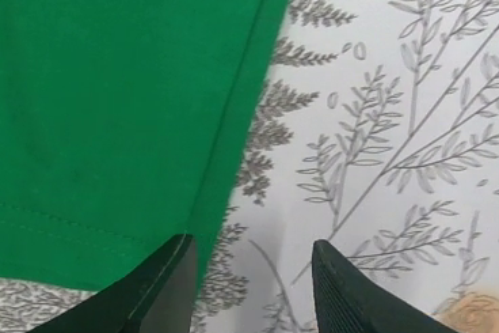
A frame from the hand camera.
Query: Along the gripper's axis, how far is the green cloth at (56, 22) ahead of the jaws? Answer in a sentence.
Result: Counting only the direction the gripper points, the green cloth at (56, 22) is ahead of the jaw tips by 0.052m.
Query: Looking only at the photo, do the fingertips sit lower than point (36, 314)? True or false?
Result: False.
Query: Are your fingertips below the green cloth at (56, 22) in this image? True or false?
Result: True.
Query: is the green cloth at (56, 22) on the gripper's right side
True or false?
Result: false
